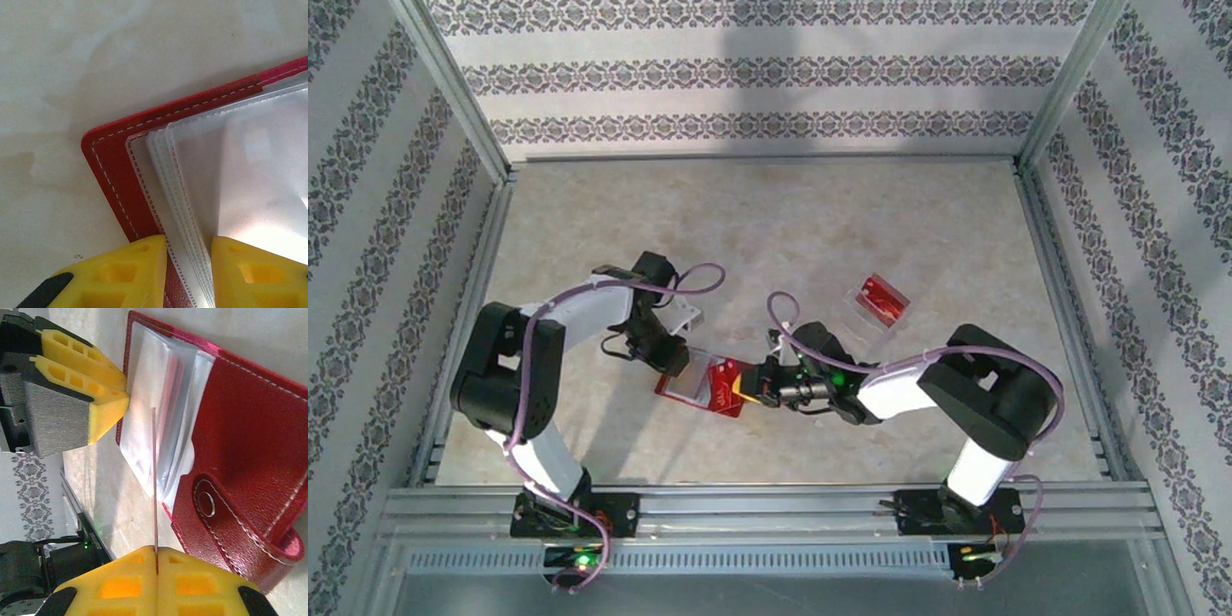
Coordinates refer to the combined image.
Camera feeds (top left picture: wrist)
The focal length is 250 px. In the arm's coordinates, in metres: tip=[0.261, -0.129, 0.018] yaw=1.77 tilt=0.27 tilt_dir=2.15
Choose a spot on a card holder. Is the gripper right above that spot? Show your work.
Card holder: pixel (115, 167)
Spot straight below the gripper: (188, 247)
Gap right in the image ≈ -0.023 m
Gap up in the image ≈ 0.033 m
Image right, in the arm's axes = (cos(yaw), sin(yaw)) = (cos(1.77), sin(1.77)) = (-0.198, 0.980)
Image up, in the arm's axes = (-sin(yaw), cos(yaw)) = (-0.980, -0.198)
Move = gap right × image right + gap up × image up = -0.023 × (-0.198, 0.980) + 0.033 × (-0.980, -0.198) = (-0.028, -0.029) m
New position = tip + move = (0.261, -0.129) + (-0.028, -0.029) = (0.233, -0.158) m
Distance to move = √((-0.028)² + (-0.029)²) = 0.040 m
Lined up (within 0.02 m)? 0.040 ≥ 0.02, so no
